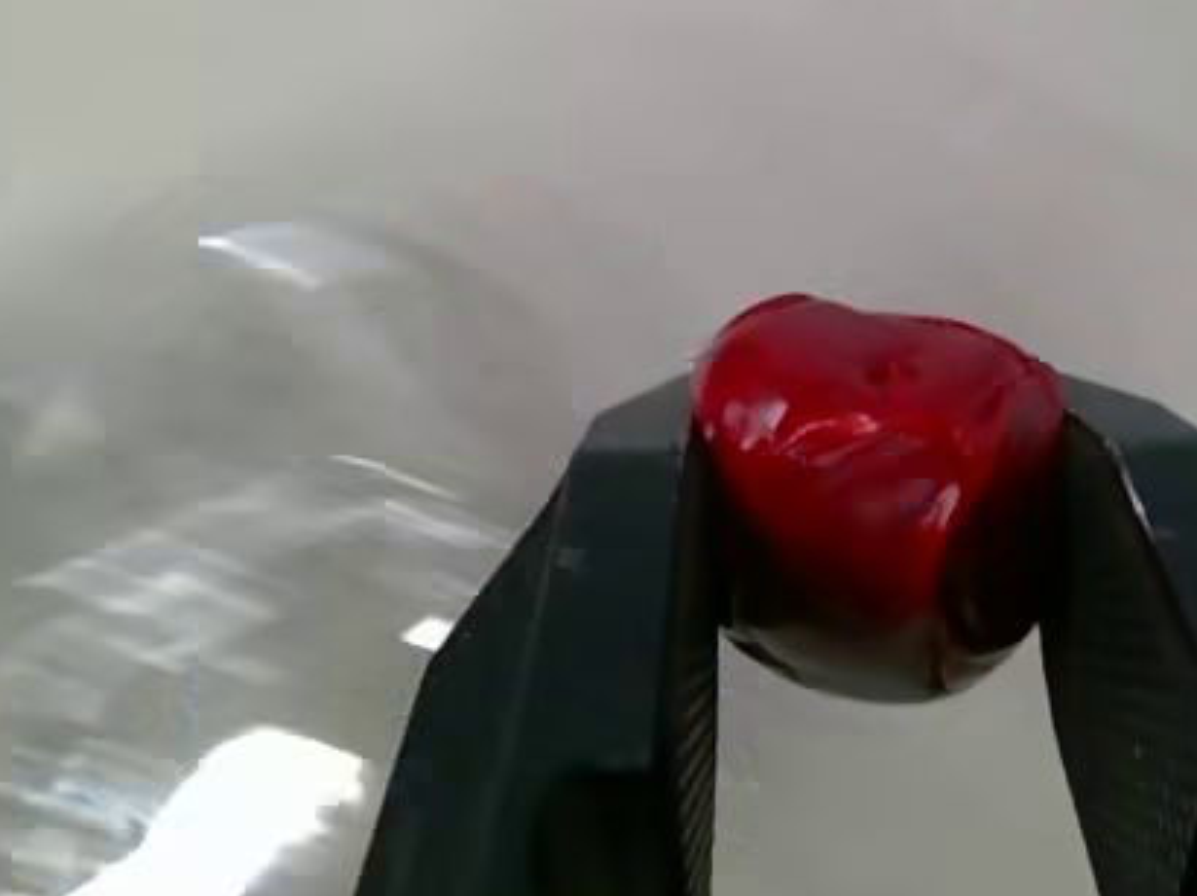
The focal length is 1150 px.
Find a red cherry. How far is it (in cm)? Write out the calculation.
Pixel: (880, 445)
Edge pixels: (833, 689), (896, 315)
Apparent size = √((896 - 833)² + (689 - 315)²) = 379 px
Actual size ≈ 2.7 cm
Depth = focal length × actual size / apparent size = 1150 × 2.7 / 379 = 8.2 cm
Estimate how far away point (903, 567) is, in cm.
7.3
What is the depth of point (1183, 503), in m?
0.068
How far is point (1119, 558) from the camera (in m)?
0.069
